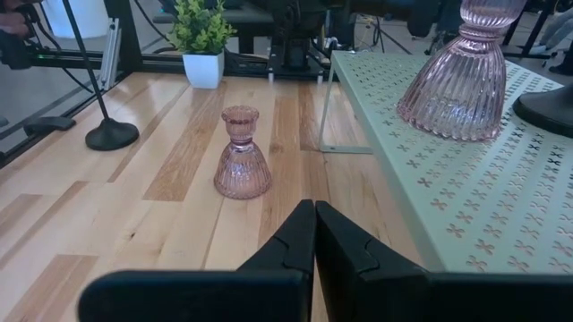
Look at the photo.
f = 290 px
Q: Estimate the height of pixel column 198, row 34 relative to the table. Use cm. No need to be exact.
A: 10
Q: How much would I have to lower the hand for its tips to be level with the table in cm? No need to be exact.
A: 15
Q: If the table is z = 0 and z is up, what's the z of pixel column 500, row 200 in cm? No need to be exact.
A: 14
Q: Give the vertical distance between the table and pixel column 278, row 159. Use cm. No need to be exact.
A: 0
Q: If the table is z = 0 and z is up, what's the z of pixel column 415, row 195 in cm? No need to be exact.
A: 14
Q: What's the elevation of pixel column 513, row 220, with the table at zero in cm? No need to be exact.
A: 14
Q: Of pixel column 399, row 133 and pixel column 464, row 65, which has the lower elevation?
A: pixel column 399, row 133
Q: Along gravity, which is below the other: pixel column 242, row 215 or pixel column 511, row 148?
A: pixel column 242, row 215
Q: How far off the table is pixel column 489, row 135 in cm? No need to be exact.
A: 14
